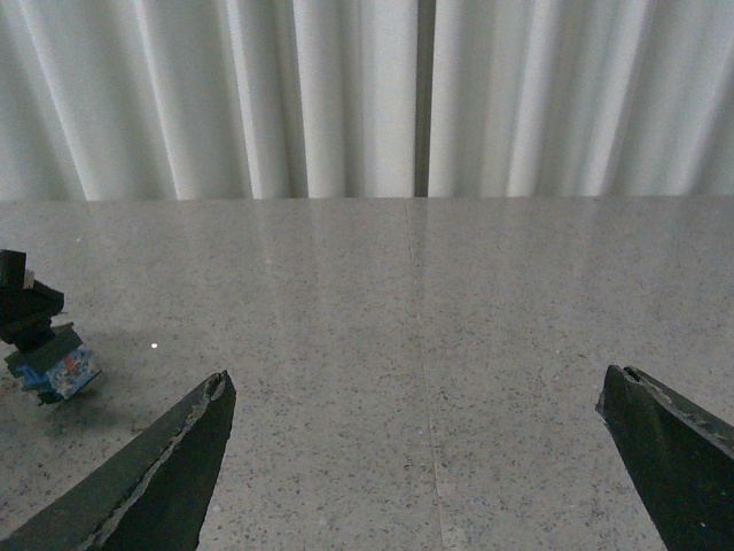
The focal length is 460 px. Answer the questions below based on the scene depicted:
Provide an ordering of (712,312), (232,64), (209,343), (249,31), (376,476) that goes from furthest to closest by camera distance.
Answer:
(232,64) → (249,31) → (712,312) → (209,343) → (376,476)

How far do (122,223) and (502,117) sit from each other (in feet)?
1.738

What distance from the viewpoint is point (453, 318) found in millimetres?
400

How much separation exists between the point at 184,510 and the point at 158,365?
0.985 ft

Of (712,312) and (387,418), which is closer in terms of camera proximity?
(387,418)

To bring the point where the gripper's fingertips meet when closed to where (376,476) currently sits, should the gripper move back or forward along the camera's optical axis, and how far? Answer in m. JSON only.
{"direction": "forward", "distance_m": 0.163}

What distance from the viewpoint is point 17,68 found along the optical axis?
24.02 inches

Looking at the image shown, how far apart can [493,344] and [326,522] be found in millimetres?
193

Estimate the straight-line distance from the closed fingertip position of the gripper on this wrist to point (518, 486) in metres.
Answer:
0.198

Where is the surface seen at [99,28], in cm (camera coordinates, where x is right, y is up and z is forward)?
(-34.1, 32.2, 57.5)

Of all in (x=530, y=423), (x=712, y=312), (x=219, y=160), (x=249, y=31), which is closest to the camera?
(x=530, y=423)

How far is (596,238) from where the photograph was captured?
1.770 ft

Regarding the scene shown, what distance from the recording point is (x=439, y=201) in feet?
2.124

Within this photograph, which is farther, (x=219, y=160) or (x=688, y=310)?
(x=219, y=160)

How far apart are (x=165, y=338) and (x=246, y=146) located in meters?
0.352

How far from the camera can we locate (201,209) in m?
0.628

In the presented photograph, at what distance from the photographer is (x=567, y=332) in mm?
383

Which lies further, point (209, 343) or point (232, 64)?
point (232, 64)

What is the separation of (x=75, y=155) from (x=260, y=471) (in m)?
0.582

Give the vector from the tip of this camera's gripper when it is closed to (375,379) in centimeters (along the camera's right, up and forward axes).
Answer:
(-0.2, -4.9, 23.4)

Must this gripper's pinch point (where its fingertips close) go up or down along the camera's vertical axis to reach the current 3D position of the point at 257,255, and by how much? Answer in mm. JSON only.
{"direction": "up", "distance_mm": 51}

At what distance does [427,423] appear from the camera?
29.8 cm

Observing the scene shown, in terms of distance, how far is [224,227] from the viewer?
576 millimetres

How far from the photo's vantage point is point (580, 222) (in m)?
0.581

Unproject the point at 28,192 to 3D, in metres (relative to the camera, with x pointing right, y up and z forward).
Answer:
(-0.514, 0.134, 0.684)

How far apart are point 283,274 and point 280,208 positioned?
185mm

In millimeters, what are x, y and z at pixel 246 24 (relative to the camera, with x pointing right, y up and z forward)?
(-149, 314, 555)
